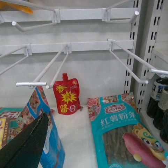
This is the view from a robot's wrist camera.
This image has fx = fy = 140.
<question>Along the gripper's pointing direction, how far is the fingertip plane from the teal noodle packet at (x=126, y=136)? Answer in a sentence.</question>
<answer>Depth-wise, along the approach, the teal noodle packet at (x=126, y=136) lies in front of the fingers by 205 millimetres.</answer>
<question>Does the robot need to move its hand up or down, as its camera sees things, to point at the teal noodle packet at (x=126, y=136)? Answer in a sentence.</question>
<answer>As shown by the wrist cam, the gripper reaches the teal noodle packet at (x=126, y=136) in aim by moving down.</answer>
<question>Where is the teal noodle packet at (x=126, y=136) left-right relative to the gripper fingers, and how far? Answer in a sentence.</question>
<answer>Lining my fingers up with the teal noodle packet at (x=126, y=136) takes a sideways move of 92 millimetres to the right.</answer>
